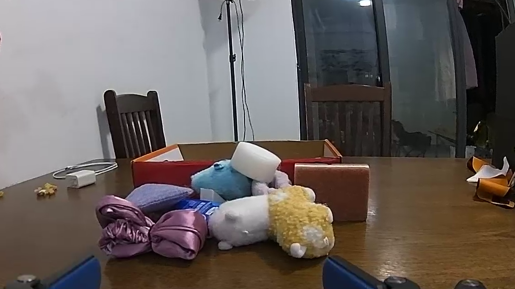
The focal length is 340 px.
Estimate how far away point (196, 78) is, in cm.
206.2
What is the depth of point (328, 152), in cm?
60.3
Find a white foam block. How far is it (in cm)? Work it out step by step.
Location: (254, 161)
Edges: (234, 152), (276, 172)
Size in pixels = sqrt((276 - 234)**2 + (172 - 152)**2) = 47 px
Actual size ~ 5.9 cm
Distance = focal length * actual size / size in pixels = 340 * 5.9 / 47 = 42.7 cm
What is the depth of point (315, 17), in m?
2.068
